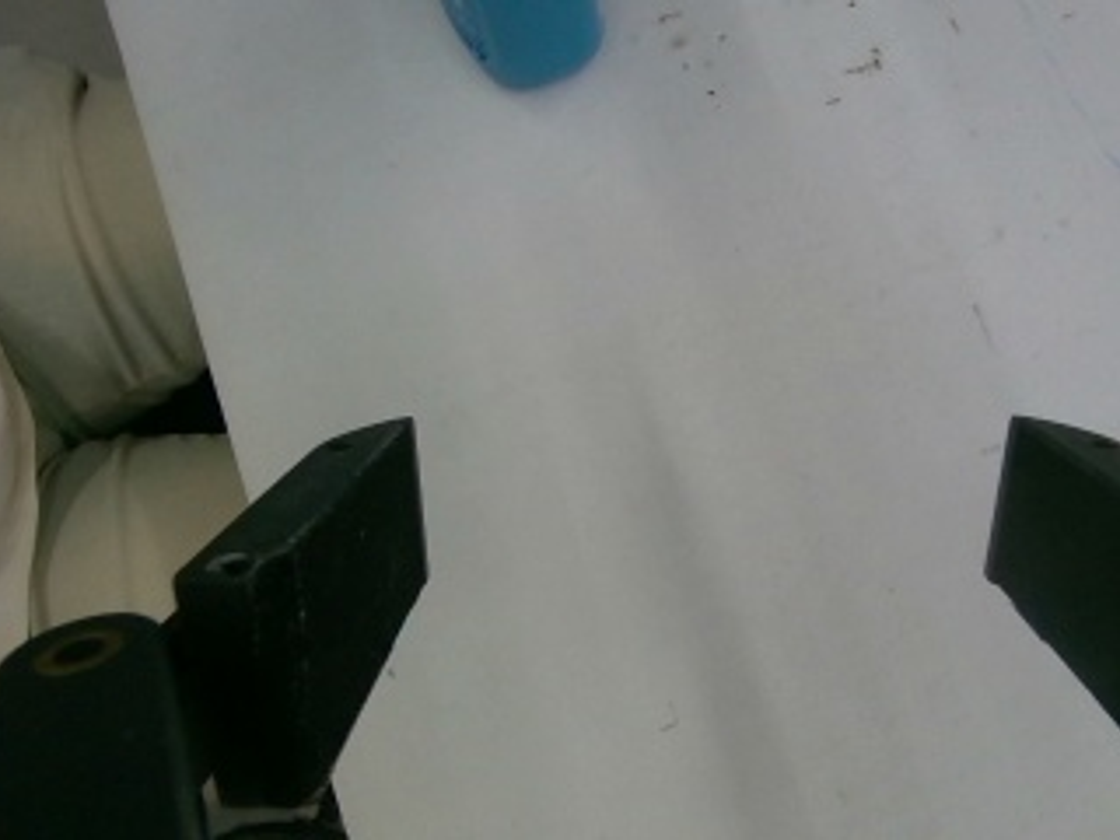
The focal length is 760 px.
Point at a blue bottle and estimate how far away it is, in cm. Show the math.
Location: (530, 40)
Opposite edges: (467, 43), (596, 43)
Size in pixels = 596 - 467 = 129 px
Physical size ~ 4.2 cm
Depth = focal length * physical size / size in pixels = 760 * 4.2 / 129 = 24.7 cm
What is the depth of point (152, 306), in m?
0.409
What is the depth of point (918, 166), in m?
0.250
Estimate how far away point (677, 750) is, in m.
0.221
